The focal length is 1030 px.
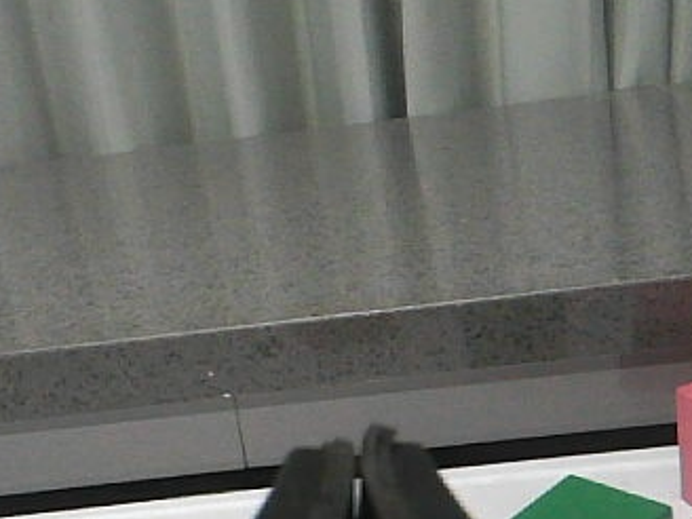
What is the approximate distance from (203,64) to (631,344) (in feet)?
2.465

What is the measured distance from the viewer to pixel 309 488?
0.358 feet

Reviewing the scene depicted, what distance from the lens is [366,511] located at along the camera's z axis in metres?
0.109

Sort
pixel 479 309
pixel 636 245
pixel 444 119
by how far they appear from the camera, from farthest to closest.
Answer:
1. pixel 444 119
2. pixel 636 245
3. pixel 479 309

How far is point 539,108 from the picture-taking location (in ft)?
3.556

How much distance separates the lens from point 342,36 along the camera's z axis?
3.722 ft

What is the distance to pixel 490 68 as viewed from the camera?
1.154 m

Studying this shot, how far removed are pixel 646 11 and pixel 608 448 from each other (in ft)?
2.218

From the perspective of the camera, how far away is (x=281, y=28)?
45.60 inches

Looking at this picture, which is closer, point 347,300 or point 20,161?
point 347,300

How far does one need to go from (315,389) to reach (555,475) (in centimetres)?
13.6

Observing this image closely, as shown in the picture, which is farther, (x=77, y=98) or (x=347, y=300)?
(x=77, y=98)

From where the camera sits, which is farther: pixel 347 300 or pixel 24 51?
pixel 24 51

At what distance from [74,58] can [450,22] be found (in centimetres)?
41.9

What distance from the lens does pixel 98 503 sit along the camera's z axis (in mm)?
588

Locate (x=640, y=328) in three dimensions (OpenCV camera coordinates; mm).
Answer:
(152, 36, 535)

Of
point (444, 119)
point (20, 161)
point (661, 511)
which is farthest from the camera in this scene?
point (20, 161)

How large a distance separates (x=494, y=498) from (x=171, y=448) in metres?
0.179

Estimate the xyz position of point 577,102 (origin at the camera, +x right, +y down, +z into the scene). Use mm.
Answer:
(244, -166, 1093)

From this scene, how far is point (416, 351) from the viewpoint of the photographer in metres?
0.545

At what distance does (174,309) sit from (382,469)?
486 millimetres

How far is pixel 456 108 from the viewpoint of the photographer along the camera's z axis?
116.3 cm

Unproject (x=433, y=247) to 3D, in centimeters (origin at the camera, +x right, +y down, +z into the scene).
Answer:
(5.4, -0.7, 63.4)
